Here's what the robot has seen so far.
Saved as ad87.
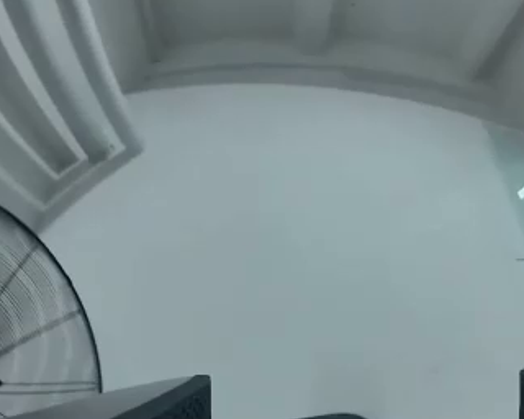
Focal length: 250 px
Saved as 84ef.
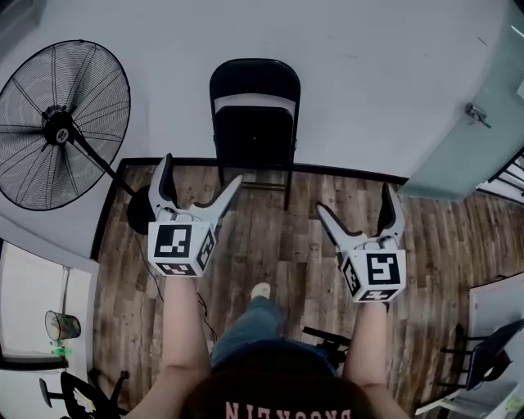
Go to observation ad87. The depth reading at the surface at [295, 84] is 1741 millimeters.
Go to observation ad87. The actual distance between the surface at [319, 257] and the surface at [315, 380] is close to 426 millimeters.
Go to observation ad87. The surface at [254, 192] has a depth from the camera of 1068 millimeters.
